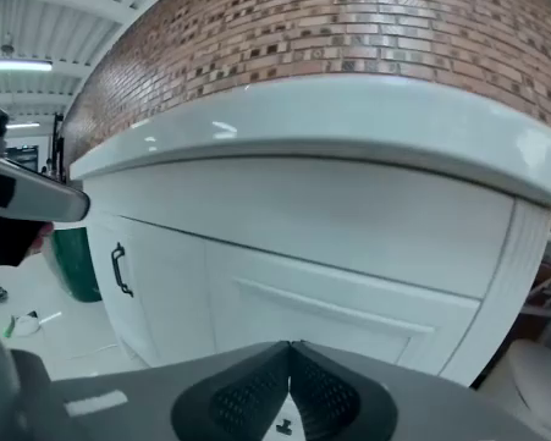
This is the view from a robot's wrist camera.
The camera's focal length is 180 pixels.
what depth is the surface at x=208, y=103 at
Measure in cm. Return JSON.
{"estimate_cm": 16}
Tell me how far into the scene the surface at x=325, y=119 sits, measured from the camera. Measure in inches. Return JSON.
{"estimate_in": 4}
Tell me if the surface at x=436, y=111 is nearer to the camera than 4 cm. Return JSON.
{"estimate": false}
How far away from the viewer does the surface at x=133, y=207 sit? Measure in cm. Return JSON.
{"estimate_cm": 30}
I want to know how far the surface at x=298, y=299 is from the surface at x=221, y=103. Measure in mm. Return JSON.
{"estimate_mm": 193}
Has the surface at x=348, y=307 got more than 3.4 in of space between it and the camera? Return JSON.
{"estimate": true}
